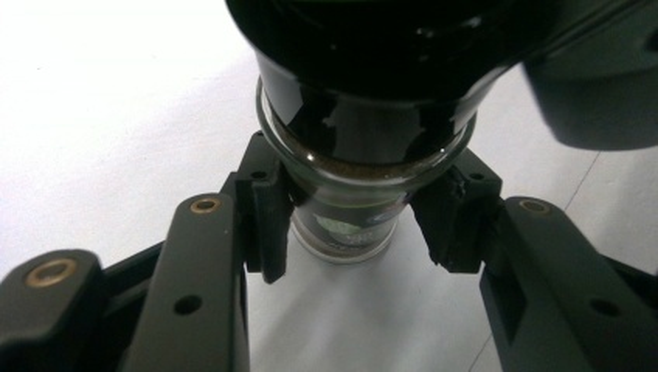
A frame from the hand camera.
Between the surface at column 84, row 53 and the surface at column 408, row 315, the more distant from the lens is the surface at column 84, row 53.
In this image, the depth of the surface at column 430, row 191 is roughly 75 mm.
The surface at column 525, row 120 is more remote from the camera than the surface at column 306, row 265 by 27 mm.
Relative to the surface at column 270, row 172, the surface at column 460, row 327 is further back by 58 mm.
